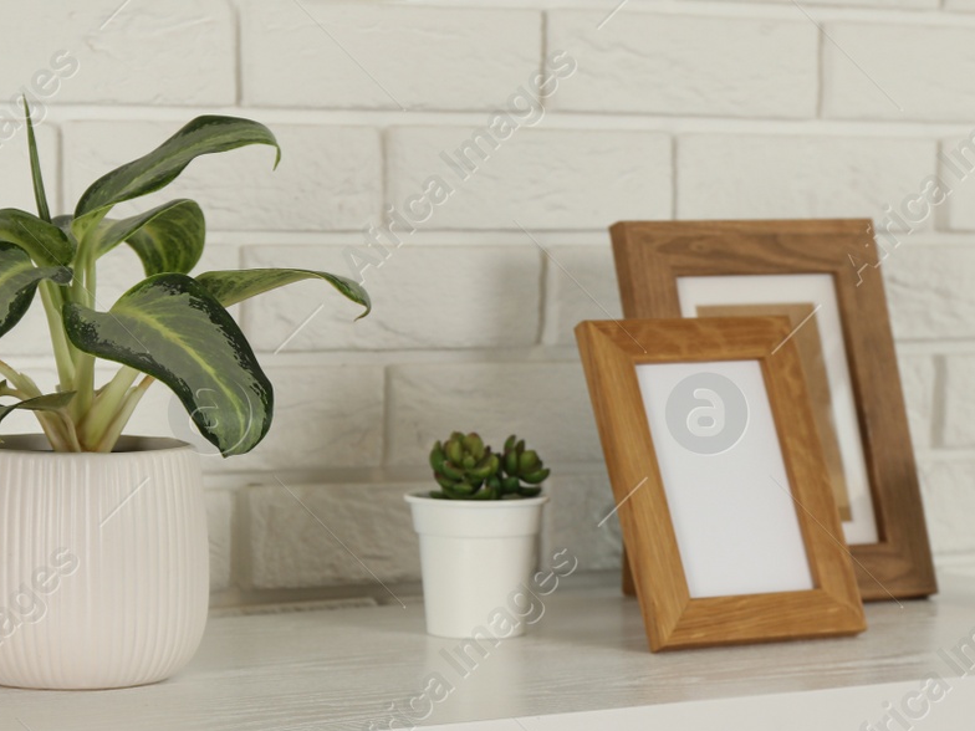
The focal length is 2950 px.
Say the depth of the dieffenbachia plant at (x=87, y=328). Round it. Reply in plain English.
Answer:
Somewhere near 1.5 m.
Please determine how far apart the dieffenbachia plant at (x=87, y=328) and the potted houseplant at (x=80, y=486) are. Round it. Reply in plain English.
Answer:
About 0.1 m, straight-line.
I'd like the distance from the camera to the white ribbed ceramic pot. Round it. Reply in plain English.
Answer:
Depth: 1.5 m.
